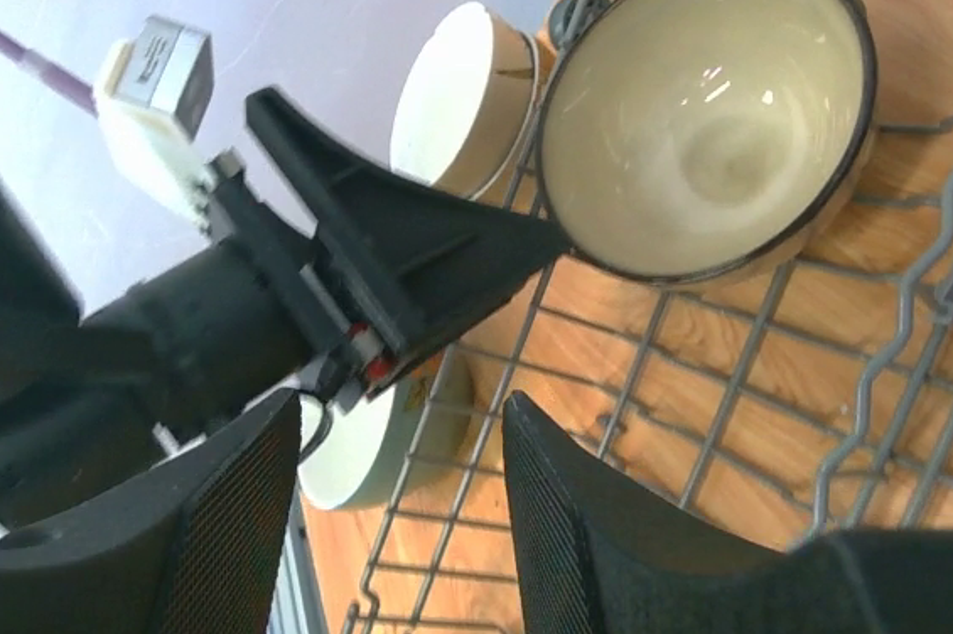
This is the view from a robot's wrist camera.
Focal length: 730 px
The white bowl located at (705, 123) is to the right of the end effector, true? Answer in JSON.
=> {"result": true}
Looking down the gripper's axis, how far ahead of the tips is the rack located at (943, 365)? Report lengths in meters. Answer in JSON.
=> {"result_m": 0.062}
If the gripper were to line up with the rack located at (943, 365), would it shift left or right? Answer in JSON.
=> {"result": "right"}
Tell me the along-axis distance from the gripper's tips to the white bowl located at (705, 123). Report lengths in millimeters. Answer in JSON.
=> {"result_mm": 185}
